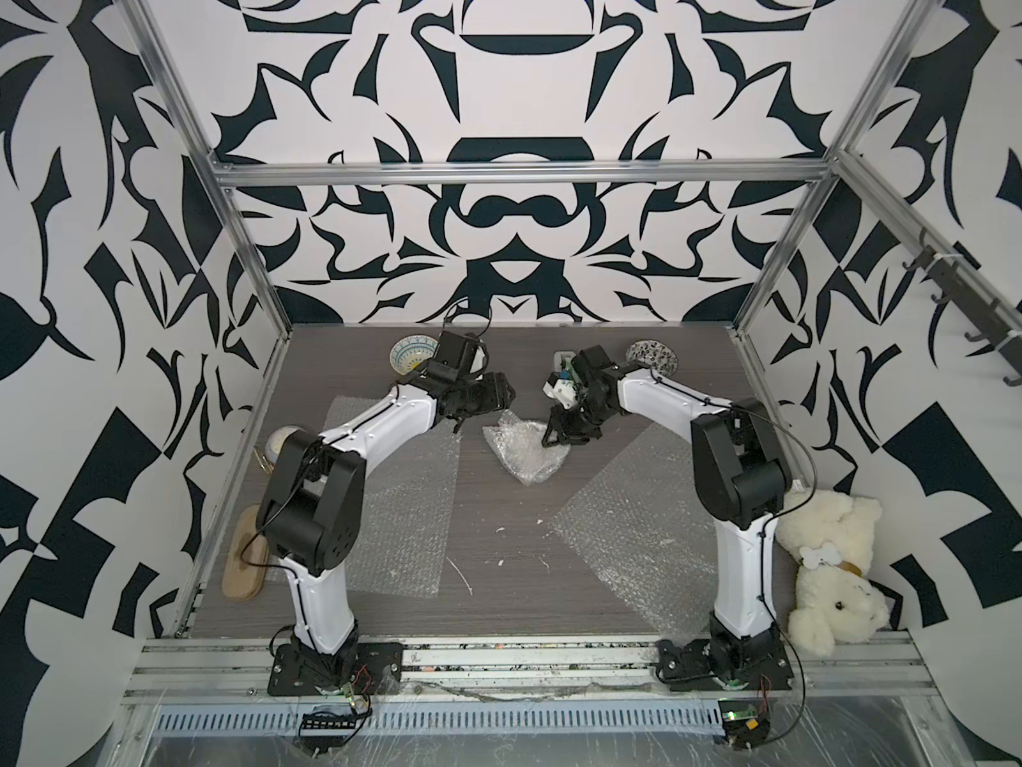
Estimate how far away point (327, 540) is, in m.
0.488
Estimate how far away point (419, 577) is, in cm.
83.9
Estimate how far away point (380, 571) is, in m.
0.846
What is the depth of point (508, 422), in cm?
95.2
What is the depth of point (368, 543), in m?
0.880
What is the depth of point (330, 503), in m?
0.496
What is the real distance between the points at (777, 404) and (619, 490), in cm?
49.3
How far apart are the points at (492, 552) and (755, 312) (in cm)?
88.1
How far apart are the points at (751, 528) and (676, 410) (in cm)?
16.2
